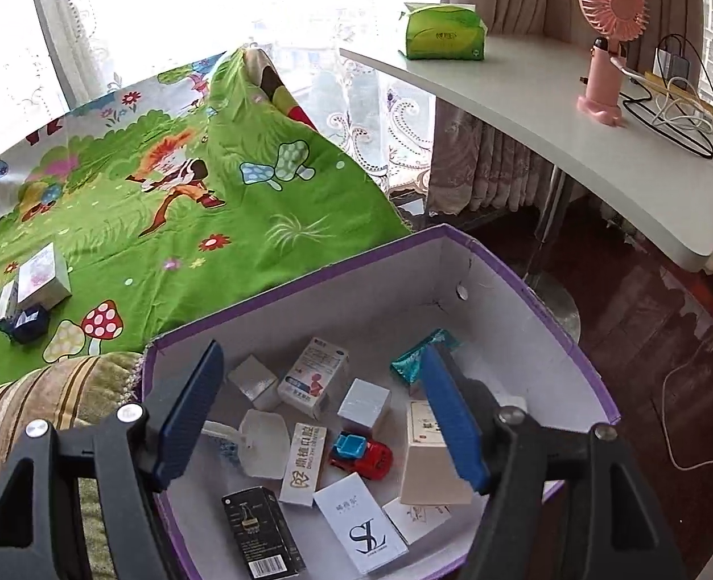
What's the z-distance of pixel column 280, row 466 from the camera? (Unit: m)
about 0.286 m

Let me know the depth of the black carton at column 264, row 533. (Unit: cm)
about 22.4 cm

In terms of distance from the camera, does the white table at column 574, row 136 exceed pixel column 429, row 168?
nope

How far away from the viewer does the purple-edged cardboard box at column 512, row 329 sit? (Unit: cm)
about 29.8 cm

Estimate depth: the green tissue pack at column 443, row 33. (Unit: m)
about 0.417 m

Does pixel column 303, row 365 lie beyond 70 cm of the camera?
nope

